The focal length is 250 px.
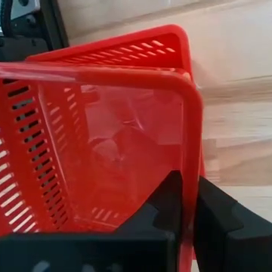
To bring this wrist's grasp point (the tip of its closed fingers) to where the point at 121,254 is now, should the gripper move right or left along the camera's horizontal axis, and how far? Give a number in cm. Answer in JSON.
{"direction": "left", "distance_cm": 2.4}

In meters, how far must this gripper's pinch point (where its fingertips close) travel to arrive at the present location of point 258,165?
0.11

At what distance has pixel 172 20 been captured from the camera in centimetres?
17.5

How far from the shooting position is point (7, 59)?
0.543ft

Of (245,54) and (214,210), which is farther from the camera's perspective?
(245,54)

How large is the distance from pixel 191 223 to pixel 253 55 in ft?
0.42

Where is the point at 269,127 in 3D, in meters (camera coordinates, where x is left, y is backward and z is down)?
(-0.098, -0.170, -0.006)

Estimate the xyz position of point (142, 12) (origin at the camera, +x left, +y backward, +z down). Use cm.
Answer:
(-0.5, -18.2, -9.2)

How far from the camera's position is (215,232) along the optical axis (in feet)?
0.21

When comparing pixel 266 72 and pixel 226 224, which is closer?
pixel 226 224

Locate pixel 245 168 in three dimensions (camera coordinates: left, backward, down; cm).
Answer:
(-8.9, -18.8, 2.6)

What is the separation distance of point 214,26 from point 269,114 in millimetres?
74

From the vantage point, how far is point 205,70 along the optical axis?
6.96 inches

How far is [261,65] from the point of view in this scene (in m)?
0.16

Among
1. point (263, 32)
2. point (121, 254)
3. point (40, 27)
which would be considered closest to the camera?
point (121, 254)

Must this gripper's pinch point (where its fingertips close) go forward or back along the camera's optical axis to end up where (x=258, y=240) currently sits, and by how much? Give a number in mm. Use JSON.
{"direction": "back", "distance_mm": 67}

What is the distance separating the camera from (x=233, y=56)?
0.542 ft

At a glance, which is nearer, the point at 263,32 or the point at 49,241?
the point at 49,241

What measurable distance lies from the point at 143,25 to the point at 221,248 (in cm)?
17.0

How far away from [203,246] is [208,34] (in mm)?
145

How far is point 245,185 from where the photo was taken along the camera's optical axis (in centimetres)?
19.4

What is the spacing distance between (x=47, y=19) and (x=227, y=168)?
18.5cm

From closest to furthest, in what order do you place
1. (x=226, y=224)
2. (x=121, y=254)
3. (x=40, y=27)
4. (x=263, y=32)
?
(x=121, y=254) → (x=226, y=224) → (x=263, y=32) → (x=40, y=27)

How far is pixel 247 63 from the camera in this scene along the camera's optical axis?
0.533 ft

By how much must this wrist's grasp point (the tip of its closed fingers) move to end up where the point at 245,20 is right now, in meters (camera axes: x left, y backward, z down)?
(-0.051, -0.047, -0.096)

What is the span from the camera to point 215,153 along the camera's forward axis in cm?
19.6

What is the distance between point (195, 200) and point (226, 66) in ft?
0.41
